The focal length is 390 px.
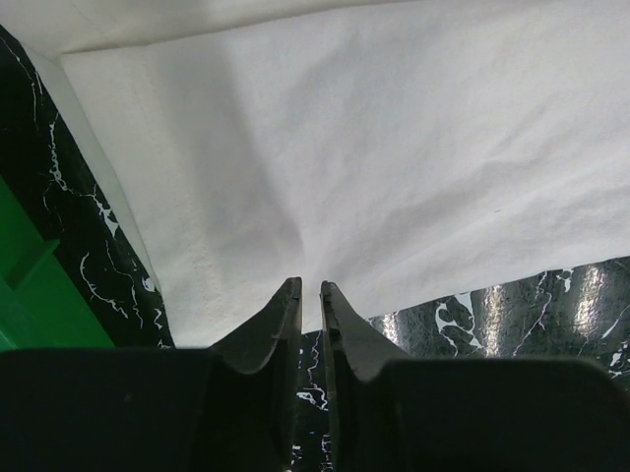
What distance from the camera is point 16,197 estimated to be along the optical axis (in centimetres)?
15.4

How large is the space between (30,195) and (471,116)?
185mm

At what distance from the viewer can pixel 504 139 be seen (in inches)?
6.71

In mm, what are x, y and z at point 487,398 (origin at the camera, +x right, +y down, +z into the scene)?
(15, 14, 32)

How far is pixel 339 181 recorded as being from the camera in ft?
0.527

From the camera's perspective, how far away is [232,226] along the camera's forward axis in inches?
6.45

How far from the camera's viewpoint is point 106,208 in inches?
6.44

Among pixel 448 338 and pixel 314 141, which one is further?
pixel 448 338

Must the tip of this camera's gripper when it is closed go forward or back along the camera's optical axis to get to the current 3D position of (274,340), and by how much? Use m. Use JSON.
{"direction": "back", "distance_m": 0.063}

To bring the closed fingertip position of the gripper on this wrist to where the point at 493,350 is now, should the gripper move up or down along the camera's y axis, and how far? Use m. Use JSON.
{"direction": "down", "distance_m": 0.056}

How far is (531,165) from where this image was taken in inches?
7.12

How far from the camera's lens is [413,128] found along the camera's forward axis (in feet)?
0.506

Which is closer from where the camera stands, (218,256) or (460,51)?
(460,51)

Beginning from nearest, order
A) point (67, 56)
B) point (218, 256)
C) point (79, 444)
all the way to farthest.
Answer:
1. point (79, 444)
2. point (67, 56)
3. point (218, 256)

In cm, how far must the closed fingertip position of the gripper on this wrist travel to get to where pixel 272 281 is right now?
3.6

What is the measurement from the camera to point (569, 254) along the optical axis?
218 millimetres

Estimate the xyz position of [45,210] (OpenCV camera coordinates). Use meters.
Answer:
(-0.113, -0.012, 0.159)

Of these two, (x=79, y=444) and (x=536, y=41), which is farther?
(x=536, y=41)

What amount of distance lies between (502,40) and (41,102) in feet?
0.576

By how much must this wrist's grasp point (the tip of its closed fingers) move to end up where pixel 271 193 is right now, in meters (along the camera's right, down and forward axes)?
(-0.017, -0.039, 0.011)

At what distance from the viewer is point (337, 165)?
0.515ft

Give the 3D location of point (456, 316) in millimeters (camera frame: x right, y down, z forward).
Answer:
(86, 47, 234)

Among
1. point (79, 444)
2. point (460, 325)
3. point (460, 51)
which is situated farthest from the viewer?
point (460, 325)

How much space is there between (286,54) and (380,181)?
0.204 feet

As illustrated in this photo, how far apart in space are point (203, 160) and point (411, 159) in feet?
0.278

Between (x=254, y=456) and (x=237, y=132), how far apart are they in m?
0.113
